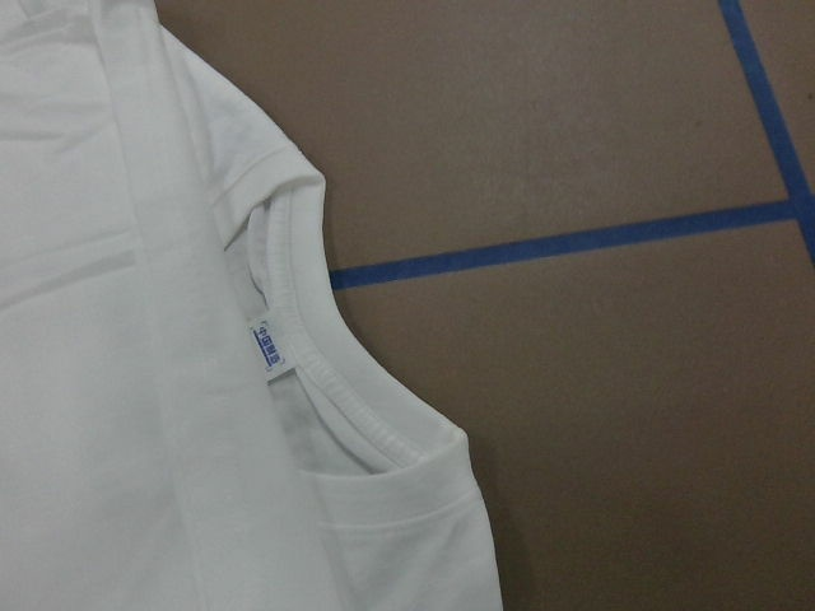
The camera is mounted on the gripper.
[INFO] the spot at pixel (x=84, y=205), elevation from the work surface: 15 millimeters
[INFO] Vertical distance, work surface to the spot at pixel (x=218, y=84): 17 millimeters
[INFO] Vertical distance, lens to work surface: 258 millimeters
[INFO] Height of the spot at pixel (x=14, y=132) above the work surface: 15 millimeters
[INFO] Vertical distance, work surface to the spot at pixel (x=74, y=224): 15 millimeters
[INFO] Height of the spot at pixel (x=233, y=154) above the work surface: 15 millimeters
